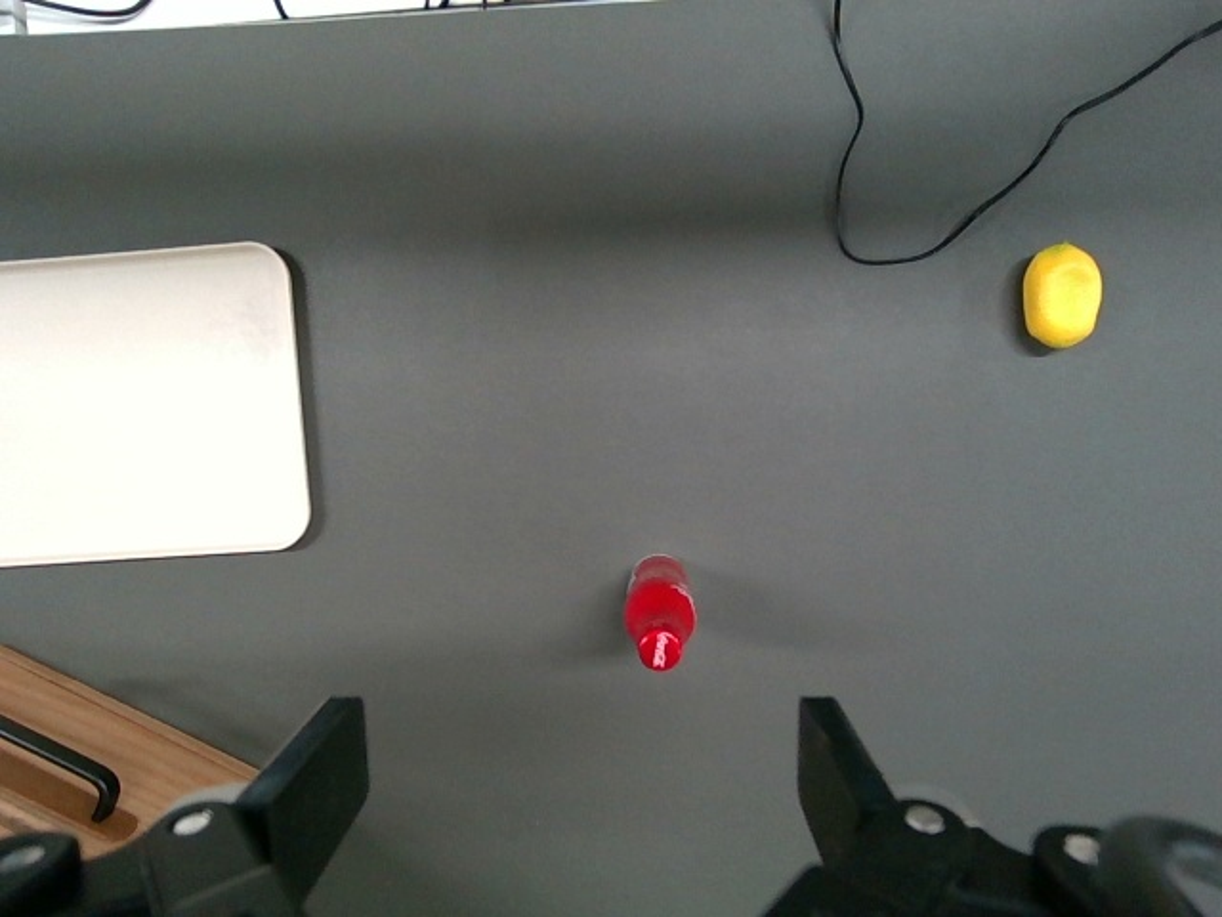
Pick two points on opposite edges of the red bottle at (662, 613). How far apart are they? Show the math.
Real span ≈ 5.1 cm
Edge pixels: (623, 613), (695, 613)
Span in the image = 695 - 623 = 72 px
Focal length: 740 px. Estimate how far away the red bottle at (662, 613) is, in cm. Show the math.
Distance = focal length · real span / span in the image = 740 · 5.1 / 72 = 52.4 cm
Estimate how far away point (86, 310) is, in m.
0.644
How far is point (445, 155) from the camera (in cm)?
62.5
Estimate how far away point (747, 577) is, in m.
0.637
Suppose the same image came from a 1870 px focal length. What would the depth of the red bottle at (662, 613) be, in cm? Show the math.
Distance = focal length · real span / span in the image = 1870 · 5.1 / 72 = 132.5 cm
